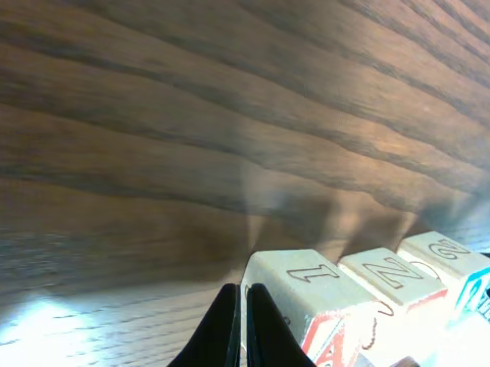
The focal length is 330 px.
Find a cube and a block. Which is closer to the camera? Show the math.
Cube: pixel (409, 294), depth ≈ 11.5 cm
Block: pixel (457, 265), depth ≈ 14.0 cm
Comparison: 11.5 < 14.0
Answer: cube
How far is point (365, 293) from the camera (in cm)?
10.1
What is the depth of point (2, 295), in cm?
7.1
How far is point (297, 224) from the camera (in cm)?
11.3
